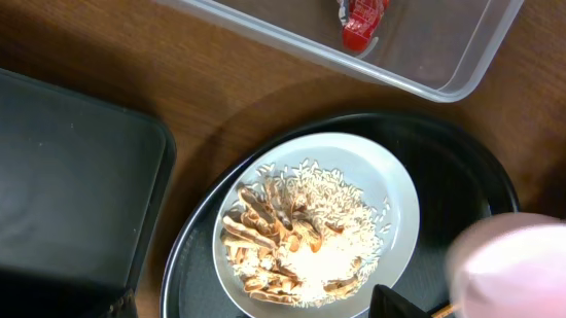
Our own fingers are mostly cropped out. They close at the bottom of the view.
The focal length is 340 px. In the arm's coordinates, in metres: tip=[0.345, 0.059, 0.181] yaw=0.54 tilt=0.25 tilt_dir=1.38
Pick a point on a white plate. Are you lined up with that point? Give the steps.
White plate: pixel (345, 152)
Going straight down, the gripper lands at: (215, 166)
Error right in the image ≈ 0.109 m
Error up in the image ≈ 0.011 m
Image right, in the arm's axes = (cos(yaw), sin(yaw)) = (cos(0.54), sin(0.54)) = (0.858, 0.514)
Image up, in the arm's axes = (-sin(yaw), cos(yaw)) = (-0.514, 0.858)
Move = error right × image right + error up × image up = 0.109 × (0.858, 0.514) + 0.011 × (-0.514, 0.858) = (0.088, 0.065) m
Goal = tip + move = (0.345, 0.059) + (0.088, 0.065) = (0.433, 0.124) m
Distance to move = √(0.088² + 0.065²) = 0.109 m
Lined up (within 0.02 m)? 0.109 ≥ 0.02, so no
